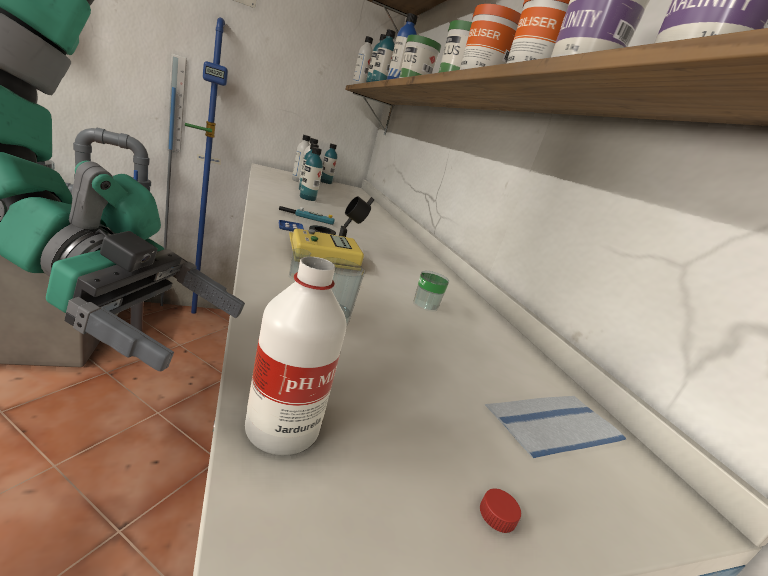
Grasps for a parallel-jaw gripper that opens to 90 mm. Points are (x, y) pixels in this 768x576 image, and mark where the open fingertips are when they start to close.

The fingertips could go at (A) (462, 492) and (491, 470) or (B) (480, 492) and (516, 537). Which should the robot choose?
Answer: B

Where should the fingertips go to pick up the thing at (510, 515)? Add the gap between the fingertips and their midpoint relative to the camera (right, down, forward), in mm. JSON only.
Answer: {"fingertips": [[472, 493], [526, 534]], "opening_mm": 60, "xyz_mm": [116, 229, 390]}

